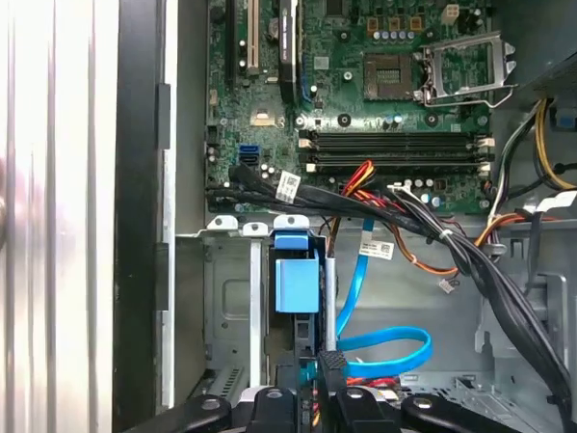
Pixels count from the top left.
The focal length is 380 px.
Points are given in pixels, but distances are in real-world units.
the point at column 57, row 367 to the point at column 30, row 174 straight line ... 18.4cm
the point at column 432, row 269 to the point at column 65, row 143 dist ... 35.3cm
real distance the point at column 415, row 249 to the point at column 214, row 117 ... 21.1cm
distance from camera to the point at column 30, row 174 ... 35.7cm
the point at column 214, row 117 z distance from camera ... 33.5cm
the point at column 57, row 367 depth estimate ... 34.8cm
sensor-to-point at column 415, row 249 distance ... 33.6cm
